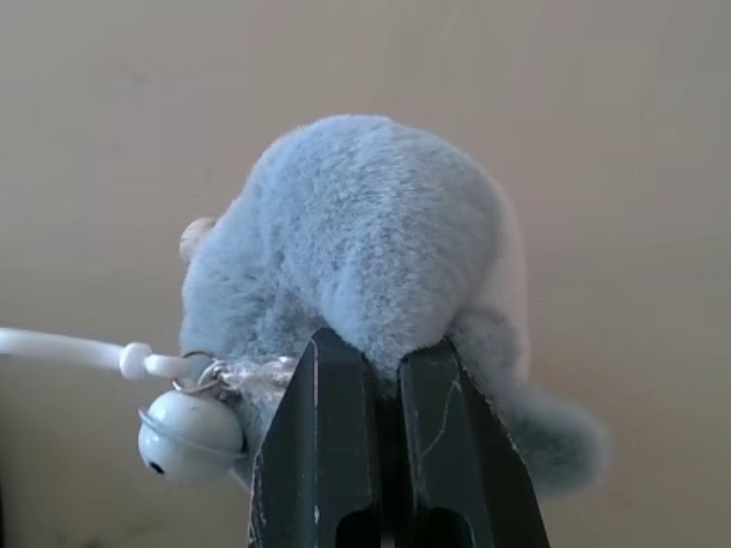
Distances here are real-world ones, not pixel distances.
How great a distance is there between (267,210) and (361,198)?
0.020 meters

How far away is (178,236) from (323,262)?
0.249 ft

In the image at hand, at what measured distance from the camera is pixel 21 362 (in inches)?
6.35

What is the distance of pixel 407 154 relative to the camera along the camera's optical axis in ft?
0.400

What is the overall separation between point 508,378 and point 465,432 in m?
0.029

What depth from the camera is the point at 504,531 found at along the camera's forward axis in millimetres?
79

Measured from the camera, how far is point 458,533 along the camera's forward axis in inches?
3.19

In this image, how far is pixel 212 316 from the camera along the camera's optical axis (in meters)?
0.132

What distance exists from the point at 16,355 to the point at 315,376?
0.326 feet

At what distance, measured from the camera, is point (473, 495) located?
0.272 ft

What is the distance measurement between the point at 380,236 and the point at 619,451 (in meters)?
0.091

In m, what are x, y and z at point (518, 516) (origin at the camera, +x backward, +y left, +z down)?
(-0.082, -0.018, 0.029)

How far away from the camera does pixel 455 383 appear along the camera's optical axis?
101 millimetres

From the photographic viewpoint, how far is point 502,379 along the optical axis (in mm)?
118

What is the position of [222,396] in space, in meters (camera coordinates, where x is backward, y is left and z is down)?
(-0.128, 0.028, 0.024)

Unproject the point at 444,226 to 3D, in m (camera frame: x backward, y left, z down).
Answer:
(-0.115, -0.013, -0.008)

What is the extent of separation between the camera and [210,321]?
0.132 metres
